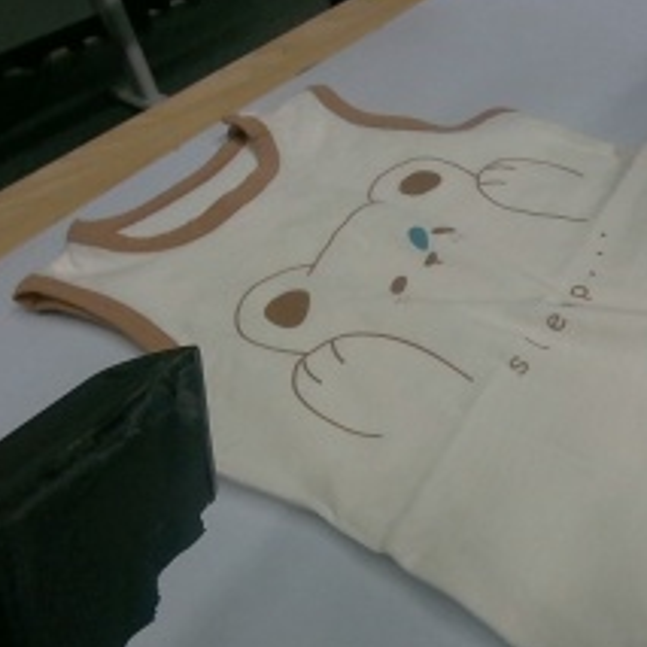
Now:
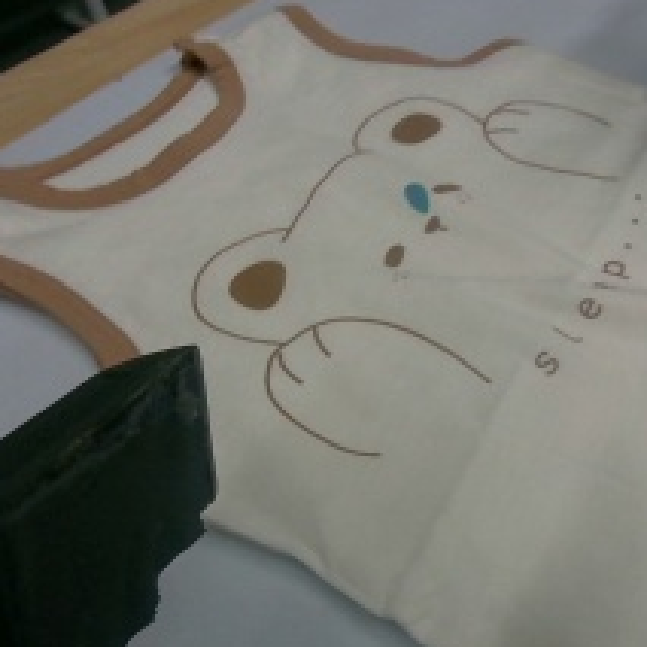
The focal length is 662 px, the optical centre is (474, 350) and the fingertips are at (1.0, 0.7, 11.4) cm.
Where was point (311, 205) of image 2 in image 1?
[332, 245]
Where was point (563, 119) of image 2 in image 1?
[543, 172]
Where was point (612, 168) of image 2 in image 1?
[582, 211]
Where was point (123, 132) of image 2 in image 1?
[180, 190]
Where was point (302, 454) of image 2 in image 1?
[320, 435]
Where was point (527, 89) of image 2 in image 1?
[514, 148]
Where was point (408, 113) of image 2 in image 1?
[413, 171]
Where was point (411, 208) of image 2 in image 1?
[413, 246]
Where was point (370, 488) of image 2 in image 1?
[373, 460]
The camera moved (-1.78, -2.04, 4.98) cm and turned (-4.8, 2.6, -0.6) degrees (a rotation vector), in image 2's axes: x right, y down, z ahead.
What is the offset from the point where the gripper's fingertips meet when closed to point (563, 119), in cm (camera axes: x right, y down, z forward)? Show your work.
Same point in image 1: (543, 172)
Lens distortion: small
With the camera's turn undone = (543, 172) rotated by (4.8, -2.6, 0.6) degrees = (516, 112)
Disparity in x = 516 - 563 = -47 px
Pixels from centre = 516 - 474 = 42 px
Depth = (focal length · move right - pixels from centre · move ahead) / disparity = (662 · (-1.78) - 42 · 4.98) / (-47) = (-1178.36 - 209.16) / (-47) = -1387.52 / (-47) = 29.5 cm
Right of the camera = (x - centre x) · depth / focal length = (563 - 474) · 29.5 / 662 = 4.0 cm
Down from the camera = (y - centre y) · depth / focal length = (119 - 350) · 29.5 / 662 = -10.3 cm
Offset = (right, down, depth) - fingertips = (4.0, -10.3, 29.5) - (1.0, 0.7, 11.4) = (3.0, -11.0, 18.1) cm
Between the fingers? no
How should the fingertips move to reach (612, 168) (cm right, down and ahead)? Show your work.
Same point in image 1: (582, 211)
Lens distortion: small
With the camera's turn undone = (582, 211) rotated by (4.8, -2.6, 0.6) degrees = (555, 154)
Disparity in x = 555 - 612 = -57 px
Pixels from centre = 555 - 474 = 81 px
Depth = (focal length · move right - pixels from centre · move ahead) / disparity = (662 · (-1.78) - 81 · 4.98) / (-57) = (-1178.36 - 403.38) / (-57) = -1581.74 / (-57) = 27.7 cm
Right of the camera = (x - centre x) · depth / focal length = (612 - 474) · 27.7 / 662 = 5.8 cm
Down from the camera = (y - centre y) · depth / focal length = (168 - 350) · 27.7 / 662 = -7.6 cm
Offset = (right, down, depth) - fingertips = (5.8, -7.6, 27.7) - (1.0, 0.7, 11.4) = (4.8, -8.3, 16.3) cm
Between the fingers? no
